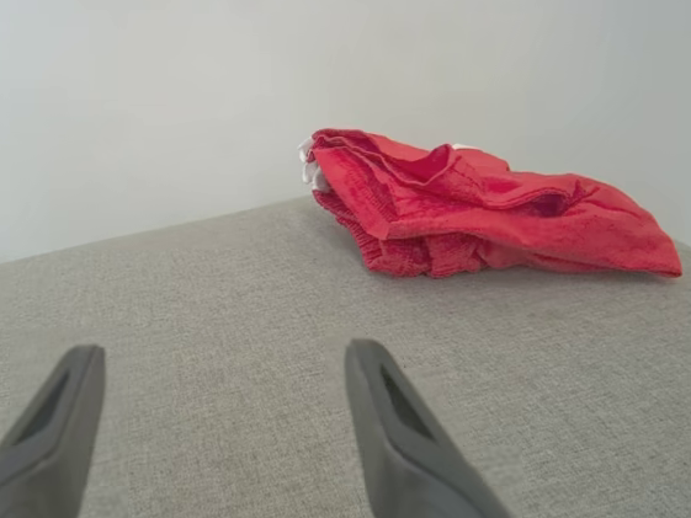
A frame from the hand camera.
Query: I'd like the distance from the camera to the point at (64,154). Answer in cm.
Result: 54.3 cm.
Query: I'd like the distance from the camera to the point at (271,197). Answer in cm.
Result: 62.8 cm.
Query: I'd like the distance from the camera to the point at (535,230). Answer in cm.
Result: 31.2 cm.
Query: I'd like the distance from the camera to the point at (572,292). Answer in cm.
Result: 32.2 cm.
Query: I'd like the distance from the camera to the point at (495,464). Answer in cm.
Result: 21.9 cm.
